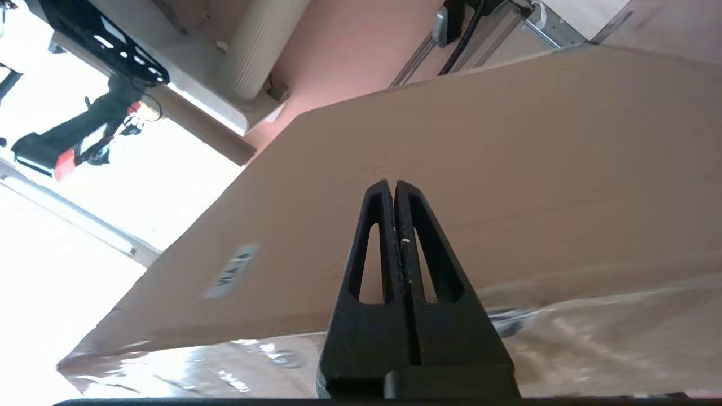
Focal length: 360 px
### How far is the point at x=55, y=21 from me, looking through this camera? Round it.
about 83 centimetres

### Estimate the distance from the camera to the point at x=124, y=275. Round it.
about 176 centimetres

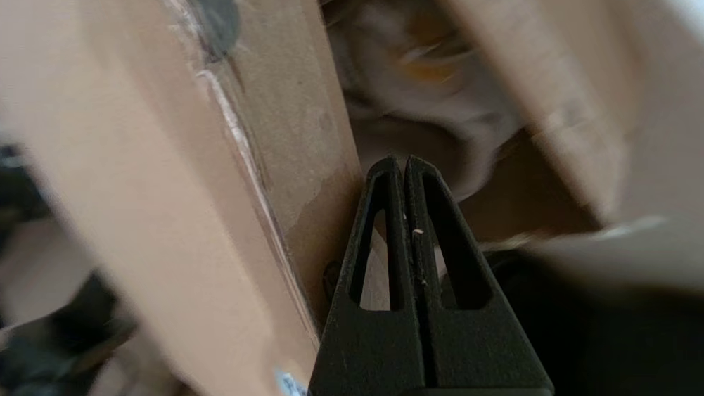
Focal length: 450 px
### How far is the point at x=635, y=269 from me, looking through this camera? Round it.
about 40 centimetres

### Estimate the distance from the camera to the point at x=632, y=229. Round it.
about 38 centimetres

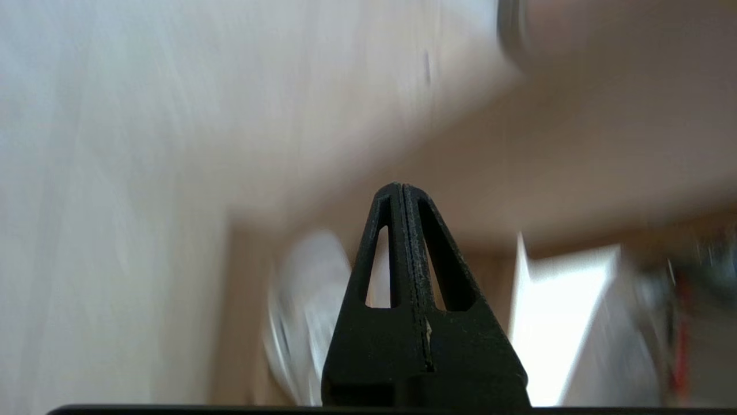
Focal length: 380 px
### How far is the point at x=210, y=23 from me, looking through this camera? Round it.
about 43 centimetres

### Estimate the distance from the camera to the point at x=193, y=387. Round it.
about 40 centimetres

